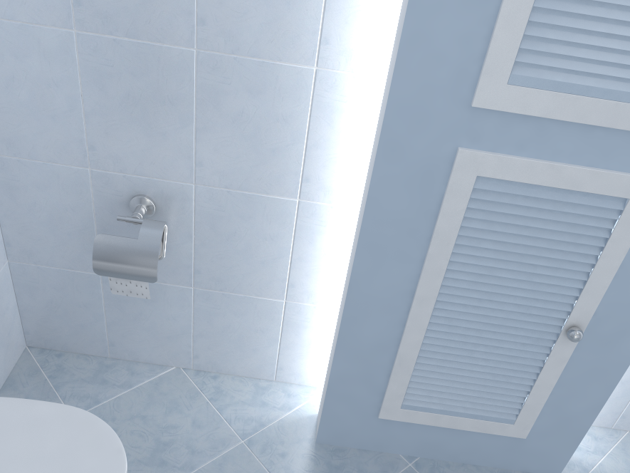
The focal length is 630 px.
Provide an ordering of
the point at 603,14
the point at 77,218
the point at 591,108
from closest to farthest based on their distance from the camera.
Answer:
the point at 603,14 < the point at 591,108 < the point at 77,218

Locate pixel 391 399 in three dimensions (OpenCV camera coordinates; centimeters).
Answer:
(20, 42, 162)

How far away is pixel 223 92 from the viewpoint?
1.38 metres

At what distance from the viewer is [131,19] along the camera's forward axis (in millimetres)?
1302

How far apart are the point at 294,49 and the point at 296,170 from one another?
0.94ft

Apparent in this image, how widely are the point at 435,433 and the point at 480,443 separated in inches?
5.1

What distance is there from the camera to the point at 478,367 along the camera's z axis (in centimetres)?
153

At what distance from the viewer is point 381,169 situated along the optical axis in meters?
1.23

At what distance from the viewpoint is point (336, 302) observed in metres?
1.71

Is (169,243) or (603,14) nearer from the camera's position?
(603,14)

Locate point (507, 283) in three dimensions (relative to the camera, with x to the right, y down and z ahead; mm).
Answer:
(419, 102, 1372)

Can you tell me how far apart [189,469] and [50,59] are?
106 centimetres

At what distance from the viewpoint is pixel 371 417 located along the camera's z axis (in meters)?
1.68

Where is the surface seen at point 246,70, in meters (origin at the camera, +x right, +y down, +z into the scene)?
(-0.14, -0.35, 1.35)

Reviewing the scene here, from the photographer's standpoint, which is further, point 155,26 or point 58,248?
point 58,248

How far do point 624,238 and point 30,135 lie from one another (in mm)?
1328

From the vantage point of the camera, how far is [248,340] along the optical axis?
5.99ft

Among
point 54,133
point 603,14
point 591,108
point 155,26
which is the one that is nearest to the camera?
point 603,14

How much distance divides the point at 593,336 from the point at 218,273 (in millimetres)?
942

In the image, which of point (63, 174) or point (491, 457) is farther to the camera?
point (491, 457)

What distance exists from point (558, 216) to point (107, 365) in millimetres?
1347

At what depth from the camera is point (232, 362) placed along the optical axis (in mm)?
1886

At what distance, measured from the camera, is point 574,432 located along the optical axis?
5.43 ft
